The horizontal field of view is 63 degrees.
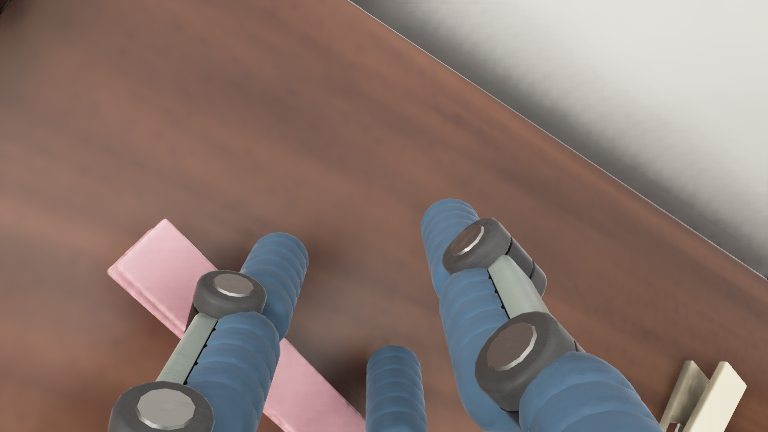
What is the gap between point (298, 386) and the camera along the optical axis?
0.168 m

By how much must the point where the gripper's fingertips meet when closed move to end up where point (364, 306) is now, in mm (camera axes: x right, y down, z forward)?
(-3, 4, 30)

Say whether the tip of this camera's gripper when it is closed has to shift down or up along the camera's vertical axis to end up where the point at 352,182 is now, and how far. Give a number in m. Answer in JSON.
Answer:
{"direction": "up", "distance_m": 0.035}

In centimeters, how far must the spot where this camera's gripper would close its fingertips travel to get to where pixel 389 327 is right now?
3.6

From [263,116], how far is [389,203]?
0.049 metres

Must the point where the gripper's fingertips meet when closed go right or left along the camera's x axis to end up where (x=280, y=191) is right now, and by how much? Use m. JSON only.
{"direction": "left", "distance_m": 0.028}

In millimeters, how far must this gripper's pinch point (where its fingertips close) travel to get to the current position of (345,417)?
35

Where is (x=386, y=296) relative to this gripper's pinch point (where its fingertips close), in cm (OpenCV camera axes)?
(0.3, 0.2, 3.5)

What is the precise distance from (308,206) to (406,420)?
0.071m

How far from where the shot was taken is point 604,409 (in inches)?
2.91

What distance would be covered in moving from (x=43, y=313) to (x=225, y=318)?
5.6cm

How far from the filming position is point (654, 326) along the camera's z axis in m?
0.263

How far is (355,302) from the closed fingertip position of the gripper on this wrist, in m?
0.030

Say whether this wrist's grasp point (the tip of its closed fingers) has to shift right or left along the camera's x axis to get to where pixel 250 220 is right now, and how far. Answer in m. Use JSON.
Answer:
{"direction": "left", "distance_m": 0.036}

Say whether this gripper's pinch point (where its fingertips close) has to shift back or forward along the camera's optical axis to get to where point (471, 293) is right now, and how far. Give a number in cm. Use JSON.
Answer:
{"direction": "back", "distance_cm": 5.0}

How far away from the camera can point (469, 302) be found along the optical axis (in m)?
0.113

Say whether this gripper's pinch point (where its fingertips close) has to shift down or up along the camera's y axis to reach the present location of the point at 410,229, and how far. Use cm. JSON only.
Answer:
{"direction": "up", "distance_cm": 1.9}

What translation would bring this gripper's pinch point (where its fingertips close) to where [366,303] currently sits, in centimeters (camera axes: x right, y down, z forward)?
(-0.3, 0.3, 3.1)

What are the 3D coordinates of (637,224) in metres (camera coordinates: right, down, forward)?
(0.108, 0.004, 0.268)

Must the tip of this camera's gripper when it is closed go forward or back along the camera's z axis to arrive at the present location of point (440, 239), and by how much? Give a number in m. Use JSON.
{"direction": "back", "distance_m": 0.020}
